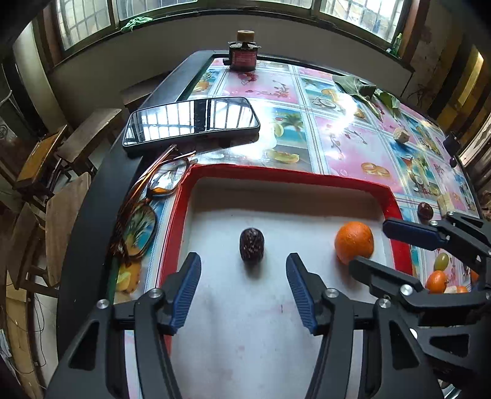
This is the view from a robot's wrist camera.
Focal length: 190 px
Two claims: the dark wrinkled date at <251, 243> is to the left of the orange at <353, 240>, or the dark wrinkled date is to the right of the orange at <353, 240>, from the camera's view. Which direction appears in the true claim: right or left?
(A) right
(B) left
B
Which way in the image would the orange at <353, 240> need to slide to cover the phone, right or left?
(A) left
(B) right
A
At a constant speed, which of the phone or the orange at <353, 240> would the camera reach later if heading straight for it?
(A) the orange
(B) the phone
B
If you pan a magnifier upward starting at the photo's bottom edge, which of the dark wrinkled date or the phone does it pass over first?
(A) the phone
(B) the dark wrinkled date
B
